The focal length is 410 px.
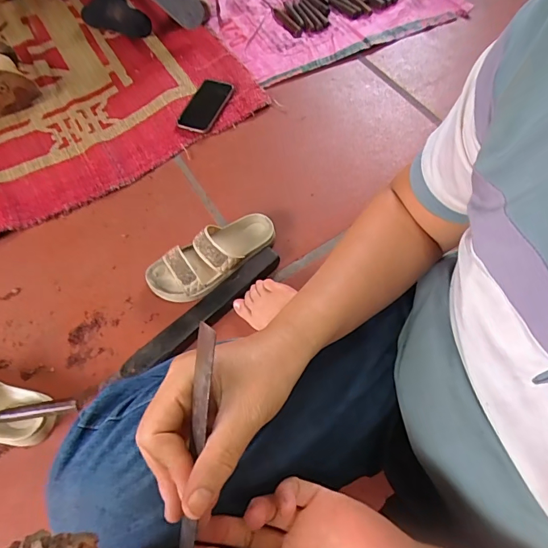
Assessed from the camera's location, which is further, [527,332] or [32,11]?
[32,11]

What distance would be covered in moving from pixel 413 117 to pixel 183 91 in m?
0.504

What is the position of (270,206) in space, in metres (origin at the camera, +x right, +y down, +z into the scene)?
(-0.006, -0.125, 0.752)

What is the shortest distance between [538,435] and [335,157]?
667 millimetres

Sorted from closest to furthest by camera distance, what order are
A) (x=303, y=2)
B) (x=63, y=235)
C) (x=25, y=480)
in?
(x=25, y=480) < (x=63, y=235) < (x=303, y=2)

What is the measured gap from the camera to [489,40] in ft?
3.133

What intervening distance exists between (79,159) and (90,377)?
0.446 m

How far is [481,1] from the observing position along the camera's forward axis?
985 mm

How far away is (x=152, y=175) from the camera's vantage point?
80.8cm

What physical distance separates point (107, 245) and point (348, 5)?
2.687 ft

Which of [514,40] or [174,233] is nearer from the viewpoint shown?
[514,40]

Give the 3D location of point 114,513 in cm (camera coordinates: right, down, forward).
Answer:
(-10.6, 15.9, 29.0)

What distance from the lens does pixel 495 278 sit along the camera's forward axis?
0.243 meters

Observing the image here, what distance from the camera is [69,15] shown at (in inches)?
39.93

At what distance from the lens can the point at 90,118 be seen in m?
0.873

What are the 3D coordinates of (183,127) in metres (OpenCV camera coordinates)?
(-0.189, -0.308, 0.853)

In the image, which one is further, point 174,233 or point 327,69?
point 327,69

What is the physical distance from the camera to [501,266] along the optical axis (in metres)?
0.238

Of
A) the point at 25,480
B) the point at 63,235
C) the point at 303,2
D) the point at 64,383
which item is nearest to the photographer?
the point at 25,480

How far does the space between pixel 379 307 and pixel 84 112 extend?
81.2 cm

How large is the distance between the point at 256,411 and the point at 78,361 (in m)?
0.507

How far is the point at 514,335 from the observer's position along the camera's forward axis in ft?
0.806

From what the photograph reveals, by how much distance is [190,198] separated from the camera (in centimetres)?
78.5
